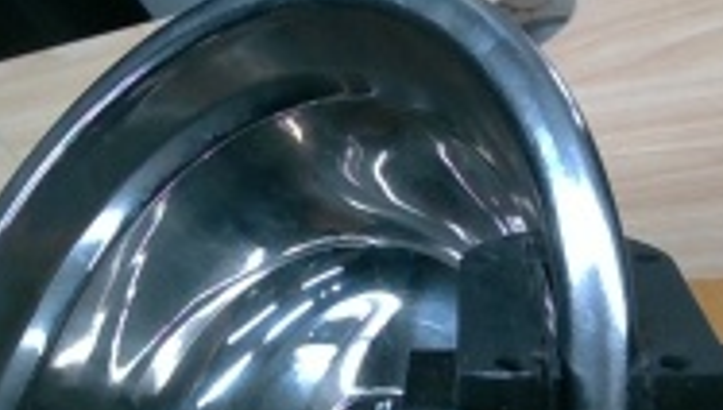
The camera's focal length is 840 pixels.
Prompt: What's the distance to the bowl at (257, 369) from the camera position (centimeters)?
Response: Roughly 16 centimeters.

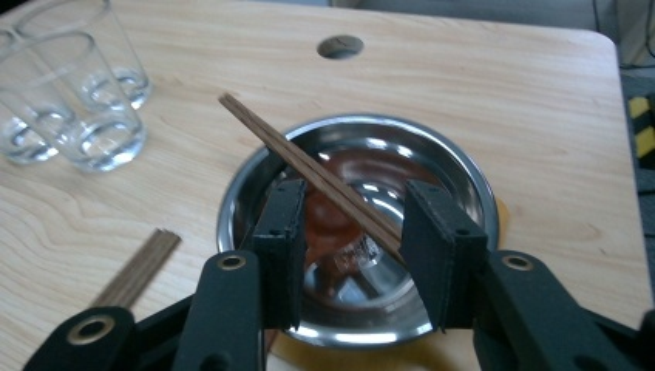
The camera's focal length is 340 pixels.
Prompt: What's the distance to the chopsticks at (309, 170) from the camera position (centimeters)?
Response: Roughly 18 centimeters.

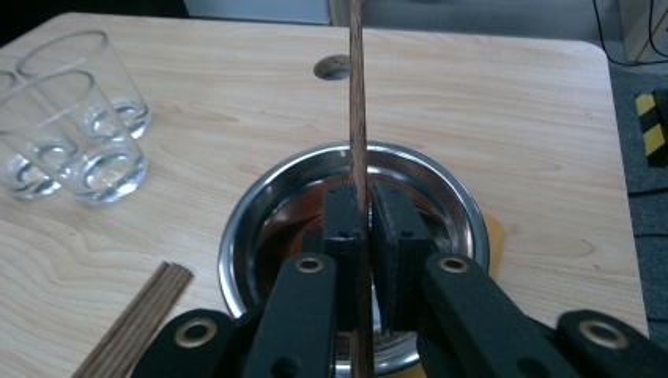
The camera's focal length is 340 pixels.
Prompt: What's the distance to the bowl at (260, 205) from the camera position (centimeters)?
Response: Roughly 20 centimeters.

